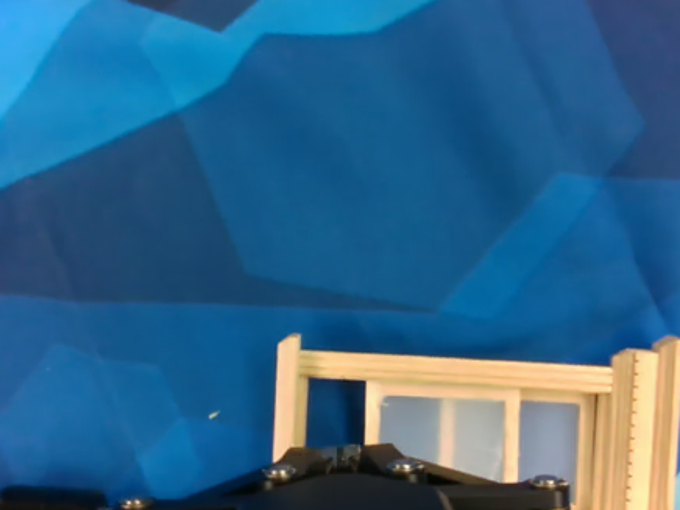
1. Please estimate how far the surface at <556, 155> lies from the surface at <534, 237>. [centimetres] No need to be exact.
3
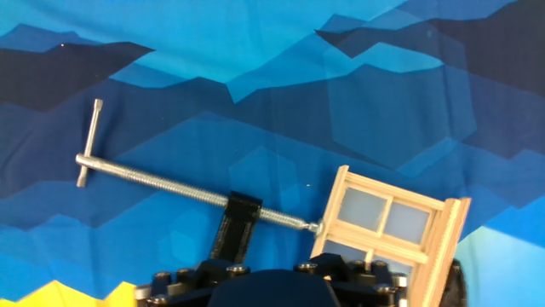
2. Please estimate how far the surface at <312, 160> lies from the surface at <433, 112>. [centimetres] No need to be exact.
15
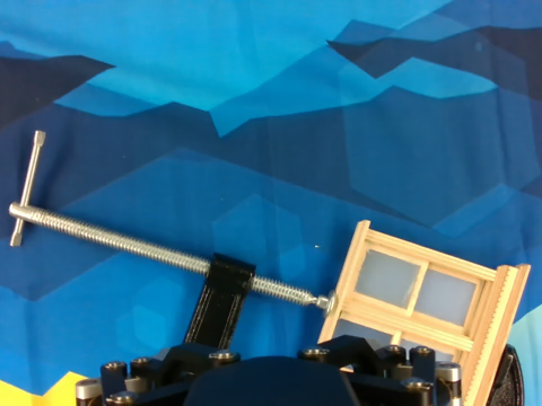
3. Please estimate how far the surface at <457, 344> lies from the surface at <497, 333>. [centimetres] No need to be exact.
3
